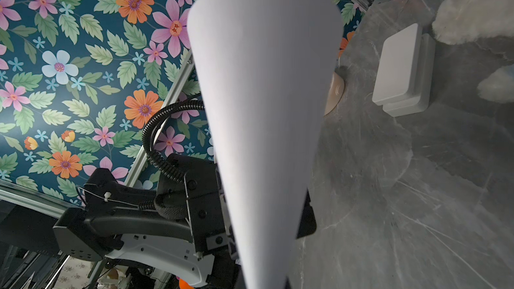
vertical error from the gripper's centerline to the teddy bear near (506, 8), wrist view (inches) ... 3.4 up
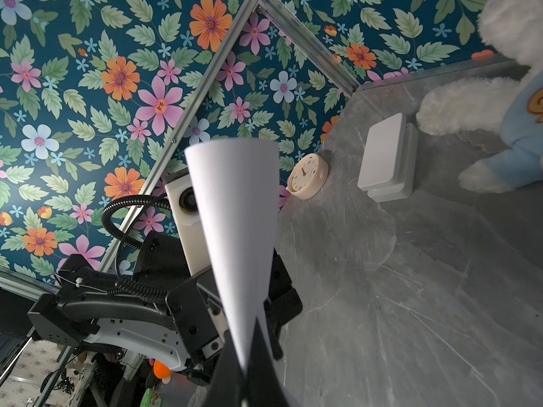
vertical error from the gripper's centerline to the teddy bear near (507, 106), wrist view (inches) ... 2.3 up
